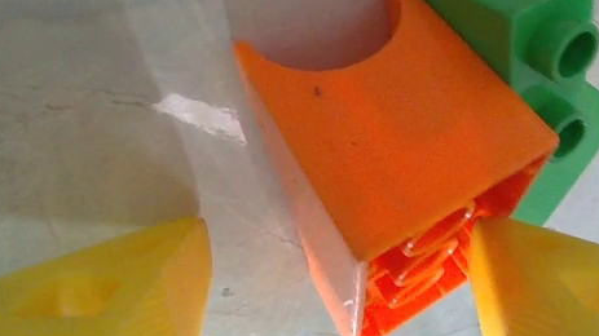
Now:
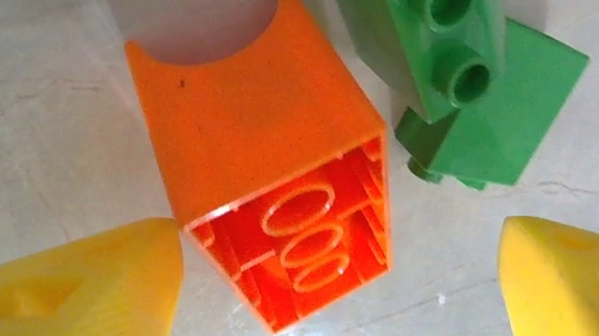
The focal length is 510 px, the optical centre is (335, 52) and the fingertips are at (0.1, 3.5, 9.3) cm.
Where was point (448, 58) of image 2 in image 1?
[546, 110]
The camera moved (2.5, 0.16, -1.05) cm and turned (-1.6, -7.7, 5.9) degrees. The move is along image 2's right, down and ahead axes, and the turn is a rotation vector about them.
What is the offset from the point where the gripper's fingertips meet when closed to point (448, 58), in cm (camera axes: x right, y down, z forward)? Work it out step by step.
Same point in image 1: (546, 110)
Lens distortion: small
Corrected for the turn = (546, 110) rotated by (1.6, 7.7, -5.9) degrees = (635, 72)
Disparity in x = 635 - 448 = 187 px
Pixels from centre = 635 - 335 = 300 px
Depth = (focal length · move right - pixels from centre · move ahead) / disparity = (510 · 2.5 - 300 · (-1.05)) / 187 = (1275 - (-315)) / 187 = 1590 / 187 = 8.5 cm
Right of the camera = (x - centre x) · depth / focal length = (448 - 335) · 8.5 / 510 = 1.9 cm
Down from the camera = (y - centre y) · depth / focal length = (58 - 52) · 8.5 / 510 = 0.1 cm
Offset = (right, down, depth) - fingertips = (1.9, 0.1, 8.5) - (0.1, 3.5, 9.3) = (1.8, -3.4, -0.8) cm
Would closing now pinch that exact spot? no
